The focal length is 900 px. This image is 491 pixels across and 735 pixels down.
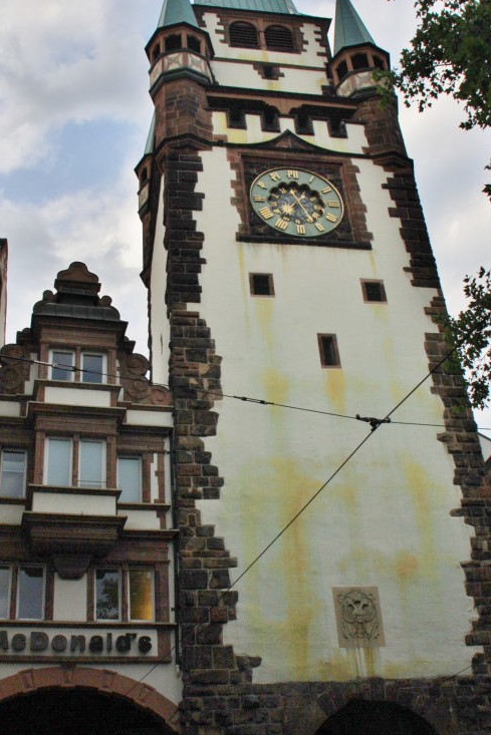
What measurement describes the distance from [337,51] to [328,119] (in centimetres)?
365

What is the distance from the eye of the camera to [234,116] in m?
24.1

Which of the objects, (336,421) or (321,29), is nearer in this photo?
(336,421)

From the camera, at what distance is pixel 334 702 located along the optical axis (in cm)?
1674

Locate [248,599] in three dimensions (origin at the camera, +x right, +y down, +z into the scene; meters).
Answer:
(0.06, 4.48, 17.39)

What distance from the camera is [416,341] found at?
21.3 metres

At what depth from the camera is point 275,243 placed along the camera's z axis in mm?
22000

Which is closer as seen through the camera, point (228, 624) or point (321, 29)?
point (228, 624)

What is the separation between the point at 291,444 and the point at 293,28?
16.0 meters

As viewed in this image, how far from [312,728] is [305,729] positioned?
0.49 feet

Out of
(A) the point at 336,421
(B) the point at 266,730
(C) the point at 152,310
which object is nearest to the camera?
(B) the point at 266,730

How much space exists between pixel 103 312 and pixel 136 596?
248 inches

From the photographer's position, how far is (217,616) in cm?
1703

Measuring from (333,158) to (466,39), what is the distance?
400 inches

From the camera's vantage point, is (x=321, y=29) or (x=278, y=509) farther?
(x=321, y=29)

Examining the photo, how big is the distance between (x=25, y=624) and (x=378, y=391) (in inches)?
357

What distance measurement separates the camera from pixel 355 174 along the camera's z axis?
77.9 feet

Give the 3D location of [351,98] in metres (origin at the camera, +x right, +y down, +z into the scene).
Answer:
(3.00, -7.60, 25.56)

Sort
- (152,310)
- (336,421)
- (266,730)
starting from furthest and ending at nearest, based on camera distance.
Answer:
(152,310) → (336,421) → (266,730)

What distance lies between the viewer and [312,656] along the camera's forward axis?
56.4 ft

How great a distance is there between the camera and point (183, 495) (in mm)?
18043

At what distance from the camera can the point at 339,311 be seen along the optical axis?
21.3 metres

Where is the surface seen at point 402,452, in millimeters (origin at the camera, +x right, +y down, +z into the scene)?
(3388, 1849, 19658)
